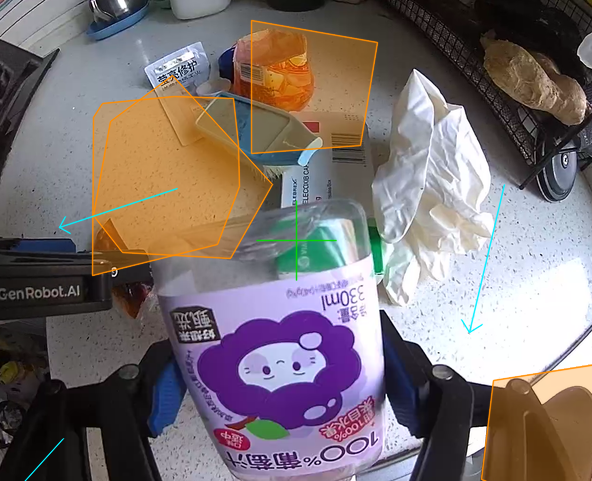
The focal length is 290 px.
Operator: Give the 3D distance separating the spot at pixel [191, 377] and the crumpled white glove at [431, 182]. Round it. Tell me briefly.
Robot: 13 centimeters
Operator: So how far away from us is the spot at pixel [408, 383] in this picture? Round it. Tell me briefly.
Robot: The depth is 7 centimeters.
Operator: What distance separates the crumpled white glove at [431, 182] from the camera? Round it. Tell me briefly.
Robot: About 12 centimeters.
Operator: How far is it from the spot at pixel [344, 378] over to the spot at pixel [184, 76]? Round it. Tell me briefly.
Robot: Roughly 30 centimeters.
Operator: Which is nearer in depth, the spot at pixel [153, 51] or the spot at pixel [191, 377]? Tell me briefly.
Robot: The spot at pixel [191, 377] is nearer the lens.
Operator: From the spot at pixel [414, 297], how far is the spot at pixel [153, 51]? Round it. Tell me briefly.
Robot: I'd say 40 centimeters.
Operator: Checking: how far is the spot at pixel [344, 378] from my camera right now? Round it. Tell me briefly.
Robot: I'd say 8 centimeters.
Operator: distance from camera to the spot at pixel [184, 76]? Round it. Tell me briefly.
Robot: Estimated at 24 centimeters.
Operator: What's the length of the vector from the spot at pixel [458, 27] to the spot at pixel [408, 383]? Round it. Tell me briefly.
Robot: About 34 centimeters, straight-line.
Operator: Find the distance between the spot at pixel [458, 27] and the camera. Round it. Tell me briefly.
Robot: Roughly 21 centimeters.
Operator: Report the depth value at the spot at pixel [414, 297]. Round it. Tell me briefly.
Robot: Roughly 17 centimeters.
